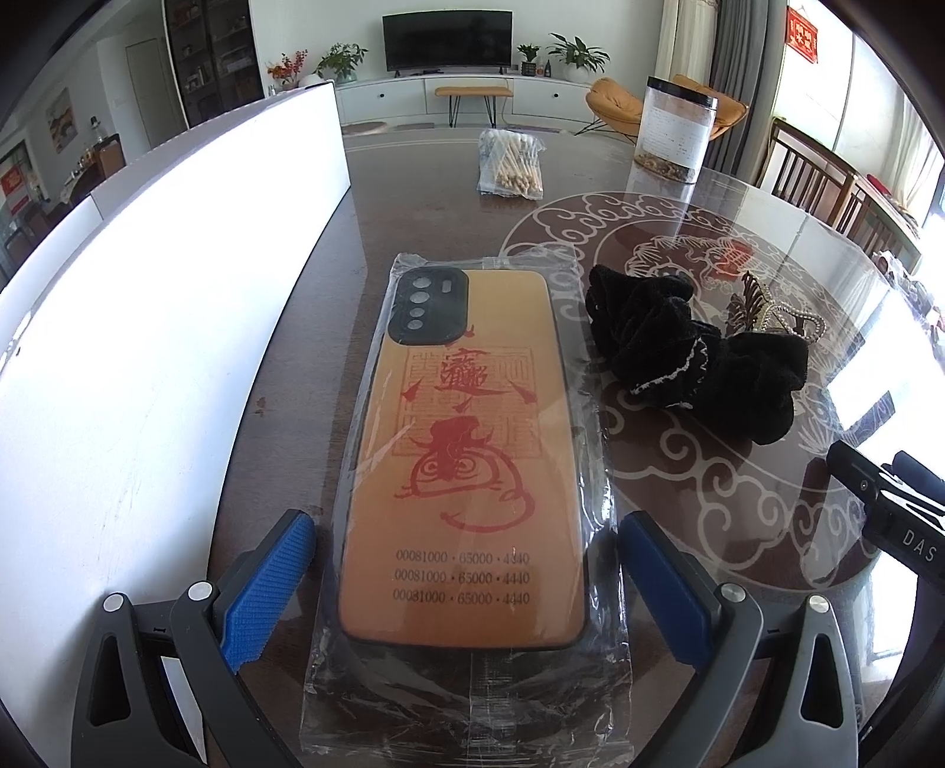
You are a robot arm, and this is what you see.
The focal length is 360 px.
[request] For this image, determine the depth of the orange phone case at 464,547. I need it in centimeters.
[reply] The orange phone case at 464,547 sits about 9.6 centimeters away.
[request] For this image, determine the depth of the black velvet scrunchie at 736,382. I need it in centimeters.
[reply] The black velvet scrunchie at 736,382 sits about 10.8 centimeters away.
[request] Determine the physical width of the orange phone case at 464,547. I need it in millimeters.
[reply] 69 millimeters
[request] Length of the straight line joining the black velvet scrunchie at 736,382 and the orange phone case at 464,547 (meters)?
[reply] The distance is about 0.114 meters.
